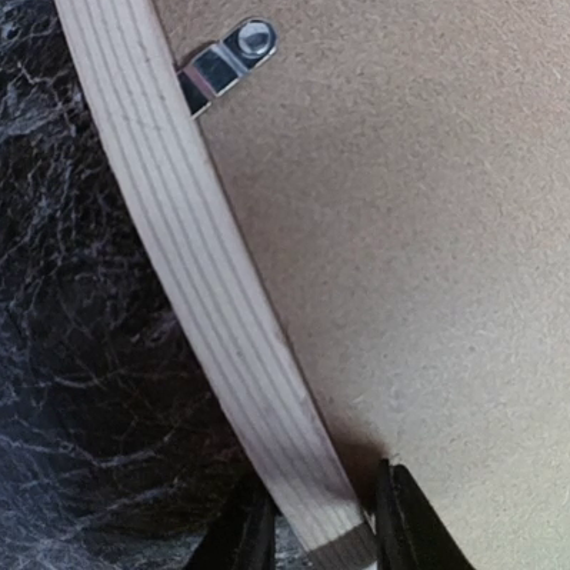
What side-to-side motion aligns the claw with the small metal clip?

Left: 0.7 inches

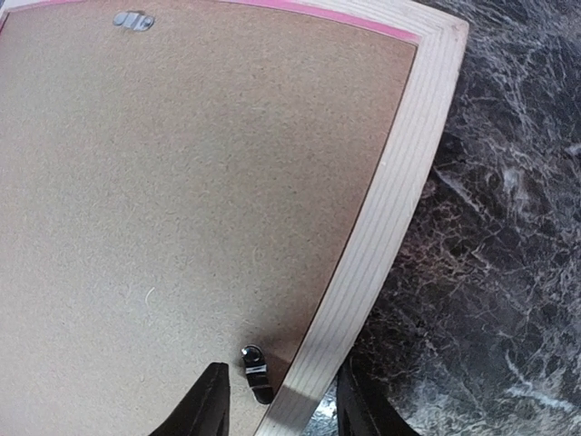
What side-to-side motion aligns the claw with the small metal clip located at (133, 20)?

Left: 2.7 inches

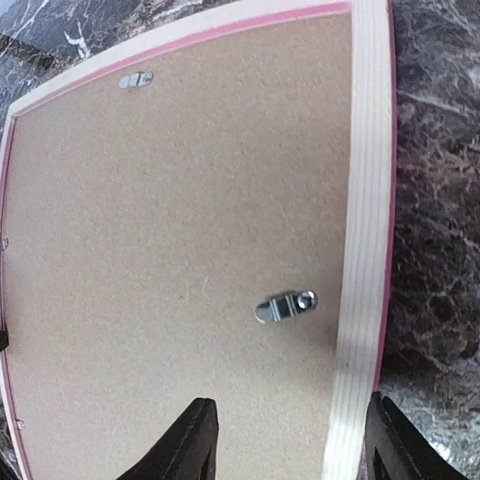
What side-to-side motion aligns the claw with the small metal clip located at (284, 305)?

Left: 0.1 inches

